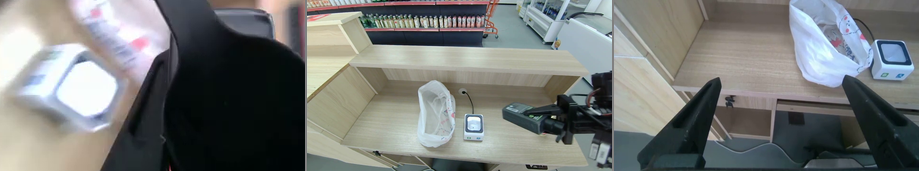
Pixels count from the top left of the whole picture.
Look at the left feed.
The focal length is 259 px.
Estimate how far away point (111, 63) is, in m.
0.49
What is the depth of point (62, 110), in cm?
33.8
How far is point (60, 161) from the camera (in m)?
0.39
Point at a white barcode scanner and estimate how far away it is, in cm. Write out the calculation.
Pixel: (73, 88)
Opposite edges: (39, 64), (113, 109)
Span in the image = √((113 − 39)² + (109 − 64)²) = 87 px
Actual span ≈ 12.2 cm
Depth = focal length × actual span ÷ span in the image = 259 × 12.2 ÷ 87 = 36.3 cm
